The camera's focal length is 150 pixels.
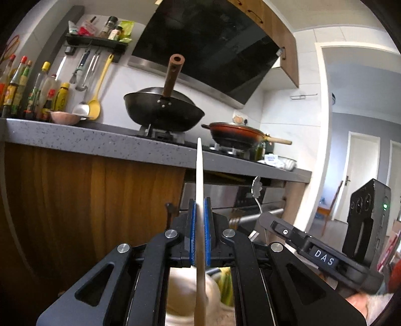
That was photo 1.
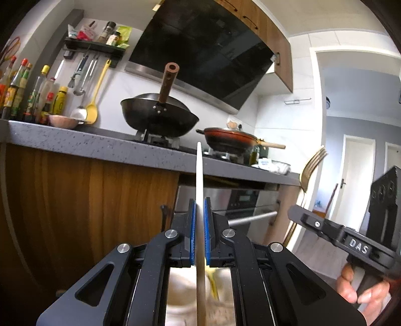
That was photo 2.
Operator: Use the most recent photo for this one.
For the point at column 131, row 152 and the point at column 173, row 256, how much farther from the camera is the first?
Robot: 21.9 centimetres behind.
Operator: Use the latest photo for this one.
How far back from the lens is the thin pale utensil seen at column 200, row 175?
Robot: Depth: 15.3 centimetres.
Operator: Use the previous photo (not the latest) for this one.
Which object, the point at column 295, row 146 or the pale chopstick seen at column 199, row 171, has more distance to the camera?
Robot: the point at column 295, row 146
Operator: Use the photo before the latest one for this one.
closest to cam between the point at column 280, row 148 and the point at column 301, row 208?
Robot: The point at column 301, row 208, I think.
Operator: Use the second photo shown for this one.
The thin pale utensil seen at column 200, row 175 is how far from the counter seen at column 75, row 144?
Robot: Just about 24.6 centimetres.
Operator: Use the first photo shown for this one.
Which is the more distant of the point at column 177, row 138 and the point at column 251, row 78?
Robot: It's the point at column 251, row 78.
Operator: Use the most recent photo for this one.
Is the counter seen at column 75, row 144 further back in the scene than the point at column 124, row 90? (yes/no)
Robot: No.
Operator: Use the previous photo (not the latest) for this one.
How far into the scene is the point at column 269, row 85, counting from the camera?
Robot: Looks like 123.3 centimetres.
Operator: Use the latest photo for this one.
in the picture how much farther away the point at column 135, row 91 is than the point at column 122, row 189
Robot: Roughly 47.2 centimetres farther from the camera.
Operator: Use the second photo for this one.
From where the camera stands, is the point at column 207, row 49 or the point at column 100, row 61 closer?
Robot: The point at column 100, row 61, by the look of it.
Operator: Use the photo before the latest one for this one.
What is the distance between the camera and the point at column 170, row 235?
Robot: It's 8.0 centimetres away.
